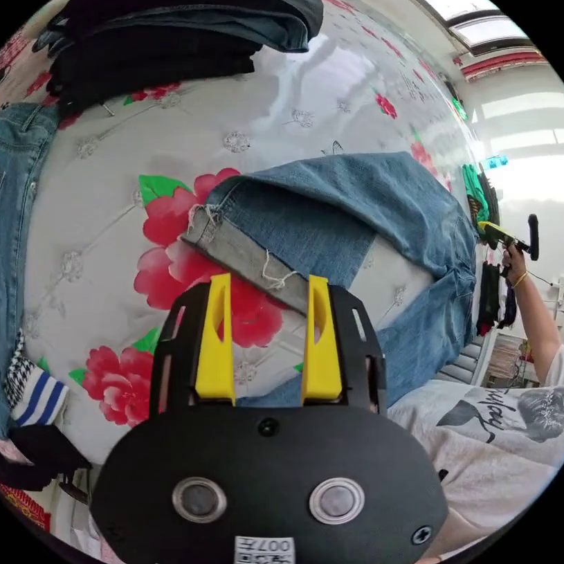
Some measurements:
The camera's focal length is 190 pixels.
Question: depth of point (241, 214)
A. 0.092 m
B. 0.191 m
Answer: B

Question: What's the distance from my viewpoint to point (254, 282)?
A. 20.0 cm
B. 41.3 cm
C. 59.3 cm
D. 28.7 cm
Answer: A

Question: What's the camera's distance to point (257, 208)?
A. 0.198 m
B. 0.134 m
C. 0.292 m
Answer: A

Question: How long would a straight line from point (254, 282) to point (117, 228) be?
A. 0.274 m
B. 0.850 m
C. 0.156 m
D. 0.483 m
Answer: C

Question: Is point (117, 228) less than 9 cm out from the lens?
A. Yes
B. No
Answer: B

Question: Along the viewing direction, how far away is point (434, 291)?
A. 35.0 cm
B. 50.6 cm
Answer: A

